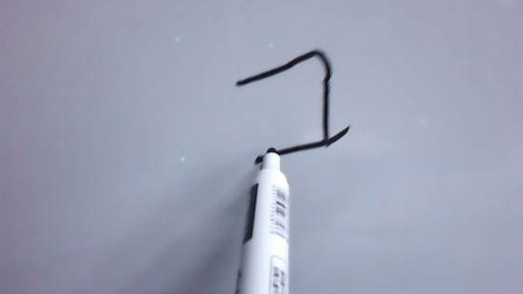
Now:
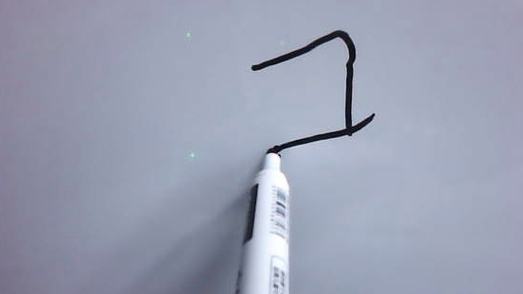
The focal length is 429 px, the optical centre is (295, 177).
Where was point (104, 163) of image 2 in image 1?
[99, 172]
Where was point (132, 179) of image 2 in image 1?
[126, 187]
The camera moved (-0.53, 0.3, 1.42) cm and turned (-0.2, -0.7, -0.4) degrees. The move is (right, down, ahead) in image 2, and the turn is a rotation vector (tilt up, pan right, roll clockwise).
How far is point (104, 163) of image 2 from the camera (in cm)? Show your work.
In image 1: (99, 172)
Lens distortion: small
Corrected for the turn = (99, 172) rotated by (0.2, 0.7, 0.4) degrees = (105, 169)
Parallax in y = 169 − 163 = 6 px, too small to triangulate
Depth ≈ 21.2 cm
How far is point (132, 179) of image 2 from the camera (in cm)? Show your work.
In image 1: (126, 187)
Lens distortion: small
Corrected for the turn = (126, 187) rotated by (0.2, 0.7, 0.4) degrees = (132, 184)
Parallax in y = 184 − 179 = 5 px, too small to triangulate
Depth ≈ 21.1 cm
